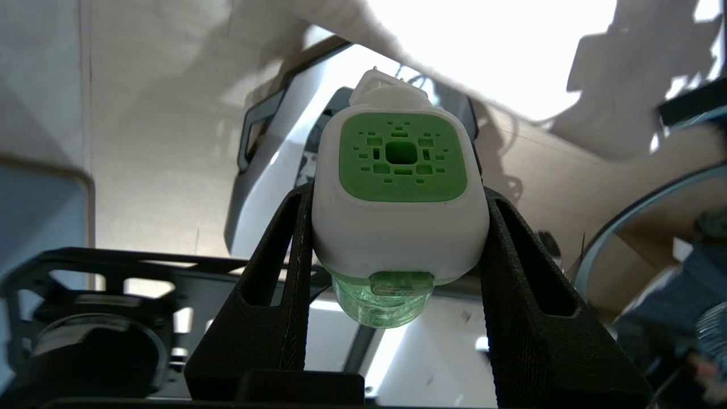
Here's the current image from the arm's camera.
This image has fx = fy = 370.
Not the pixel distance, the real one: how far is pixel (551,46) from pixel (93,142) (cm)?
119.6 cm
how much further is pixel (365,41) than pixel (459,183) from the cam
In cm, please.
17.2 cm
Of pixel (207,134) and pixel (383,171), which lies nearer to the camera?
Pixel (383,171)
What is the range offset of pixel (551,46) behind pixel (527,329) (cm)?
21.4 cm
Checking: how far is pixel (93,142) from my camera right now (cm)?
103.8 cm
Not the pixel distance, the real one: how far is pixel (207,134) from pixel (527,329) (cm)?
113.4 cm
